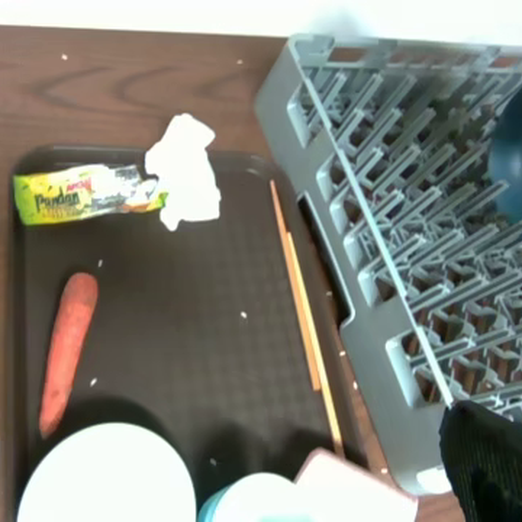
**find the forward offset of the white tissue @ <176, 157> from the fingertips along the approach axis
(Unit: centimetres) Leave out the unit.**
43

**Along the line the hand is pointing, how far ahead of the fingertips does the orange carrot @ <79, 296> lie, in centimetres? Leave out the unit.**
27

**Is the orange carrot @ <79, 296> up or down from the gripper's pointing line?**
down

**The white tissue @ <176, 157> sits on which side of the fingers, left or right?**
left

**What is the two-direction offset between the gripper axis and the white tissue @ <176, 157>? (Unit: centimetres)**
5 to the left, then 5 down

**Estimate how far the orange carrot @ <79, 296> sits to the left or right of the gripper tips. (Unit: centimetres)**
12 to the left

